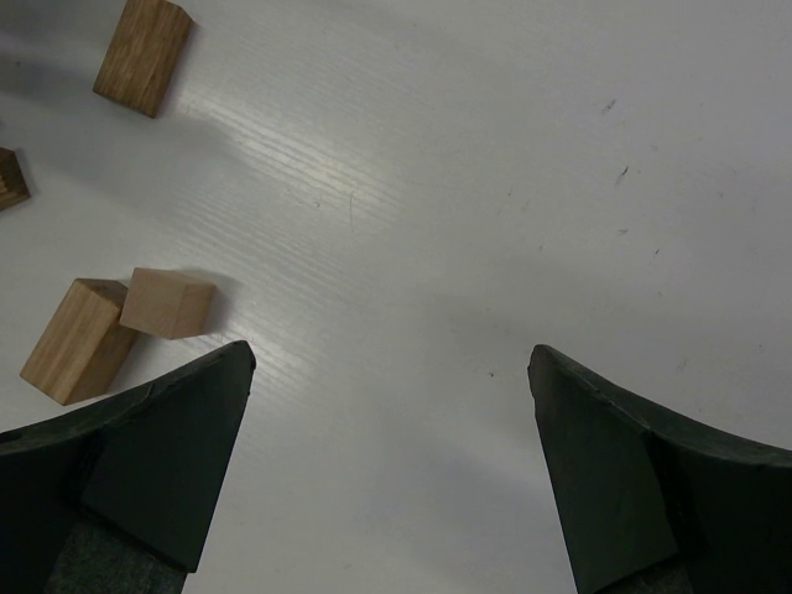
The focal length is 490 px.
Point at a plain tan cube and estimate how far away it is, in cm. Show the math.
Location: (168, 302)
Edge pixels: (129, 293), (207, 315)
Apparent span = sqrt((207 - 129)^2 + (315 - 293)^2) = 81 px
Real span ≈ 3.9 cm
Distance from the camera = focal length * real span / apparent span = 490 * 3.9 / 81 = 23.6 cm
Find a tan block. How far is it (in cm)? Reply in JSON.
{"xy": [152, 31], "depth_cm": 25.4}
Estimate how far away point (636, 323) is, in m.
0.25
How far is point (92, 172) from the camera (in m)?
0.27
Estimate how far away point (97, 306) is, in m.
0.24
